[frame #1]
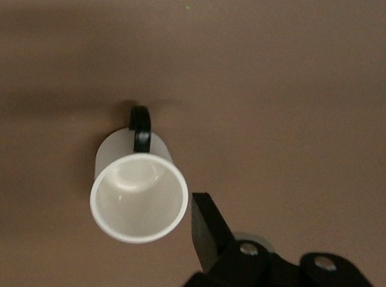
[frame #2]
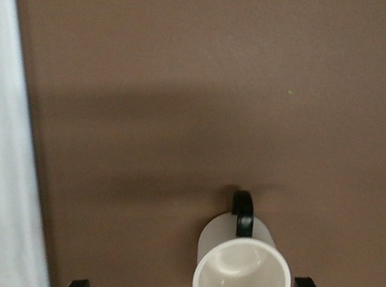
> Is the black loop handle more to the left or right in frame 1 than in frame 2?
left
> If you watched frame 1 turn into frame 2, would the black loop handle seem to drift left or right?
right
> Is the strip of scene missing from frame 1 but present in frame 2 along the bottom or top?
top
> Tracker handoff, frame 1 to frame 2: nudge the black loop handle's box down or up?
down
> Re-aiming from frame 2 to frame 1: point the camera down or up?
down
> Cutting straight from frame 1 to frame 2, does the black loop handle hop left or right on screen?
right
